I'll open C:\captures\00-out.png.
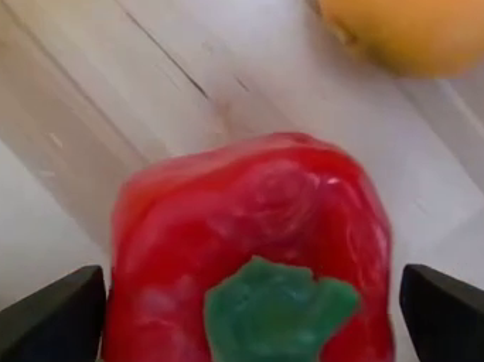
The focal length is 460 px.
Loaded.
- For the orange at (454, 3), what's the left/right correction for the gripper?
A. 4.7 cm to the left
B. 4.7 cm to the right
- B
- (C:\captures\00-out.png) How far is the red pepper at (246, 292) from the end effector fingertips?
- 1.7 cm.
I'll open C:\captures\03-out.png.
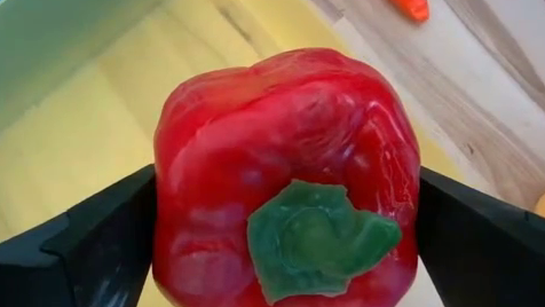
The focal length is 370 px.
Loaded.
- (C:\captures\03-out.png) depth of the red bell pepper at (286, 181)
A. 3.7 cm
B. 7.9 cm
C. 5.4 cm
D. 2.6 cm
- B
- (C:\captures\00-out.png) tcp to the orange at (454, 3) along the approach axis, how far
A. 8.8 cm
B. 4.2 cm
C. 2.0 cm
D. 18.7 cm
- C
